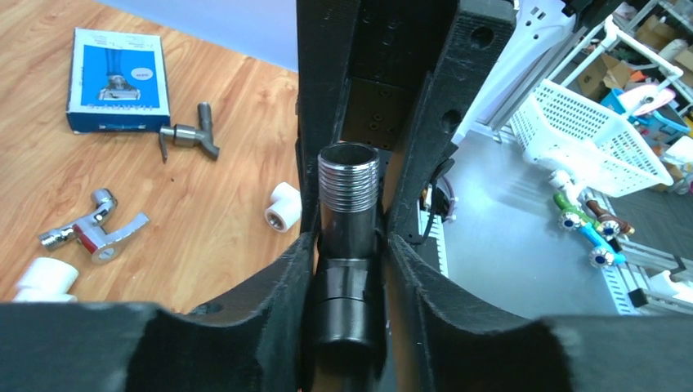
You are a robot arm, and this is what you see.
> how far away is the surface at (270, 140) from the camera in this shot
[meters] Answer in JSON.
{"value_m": 0.563}
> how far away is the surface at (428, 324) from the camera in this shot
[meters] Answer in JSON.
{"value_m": 0.072}
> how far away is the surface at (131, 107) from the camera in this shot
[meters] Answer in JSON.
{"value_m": 0.467}
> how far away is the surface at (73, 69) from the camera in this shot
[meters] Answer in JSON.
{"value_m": 0.473}
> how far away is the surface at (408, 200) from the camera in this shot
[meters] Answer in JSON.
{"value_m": 0.153}
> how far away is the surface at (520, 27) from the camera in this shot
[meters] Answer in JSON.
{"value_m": 0.413}
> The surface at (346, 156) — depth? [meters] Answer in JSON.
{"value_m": 0.119}
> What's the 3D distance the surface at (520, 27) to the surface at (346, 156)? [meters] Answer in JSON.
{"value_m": 0.403}
